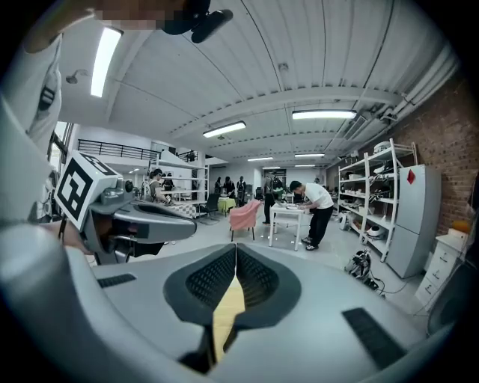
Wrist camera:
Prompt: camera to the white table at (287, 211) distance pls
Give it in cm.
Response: 190.2 centimeters.

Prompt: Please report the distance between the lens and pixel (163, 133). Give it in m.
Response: 3.057 meters.

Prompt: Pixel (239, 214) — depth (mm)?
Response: 2340 millimeters.

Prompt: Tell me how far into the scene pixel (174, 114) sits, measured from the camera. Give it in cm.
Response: 219.5 centimeters.

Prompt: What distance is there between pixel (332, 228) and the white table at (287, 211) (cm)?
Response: 207.0 centimeters.

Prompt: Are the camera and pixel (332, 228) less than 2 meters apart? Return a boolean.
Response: False

